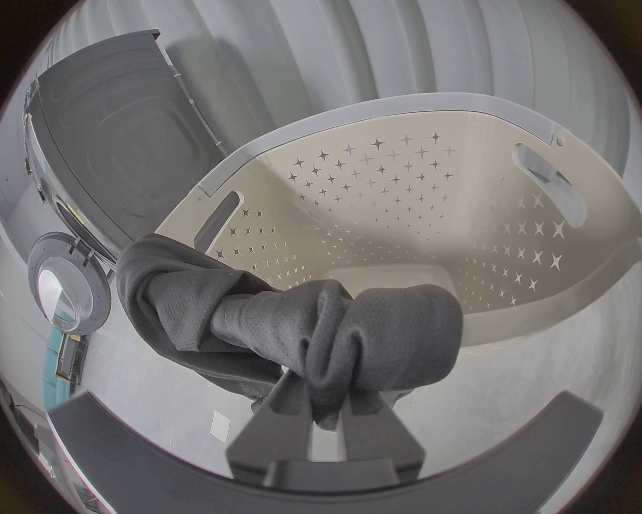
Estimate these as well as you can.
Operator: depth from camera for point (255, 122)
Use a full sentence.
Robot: Point (255, 122) lies at roughly 48.8 cm from the camera.
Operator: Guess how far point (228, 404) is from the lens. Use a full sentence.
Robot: The estimated depth of point (228, 404) from the camera is 31.7 cm.
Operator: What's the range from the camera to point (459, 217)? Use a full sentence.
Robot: The z-distance from the camera to point (459, 217) is 23.9 cm.
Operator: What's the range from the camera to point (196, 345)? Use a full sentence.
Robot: Relative to the camera, point (196, 345) sits at a depth of 7.2 cm.
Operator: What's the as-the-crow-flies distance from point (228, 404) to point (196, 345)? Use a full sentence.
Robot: The distance from point (228, 404) to point (196, 345) is 44.1 cm.
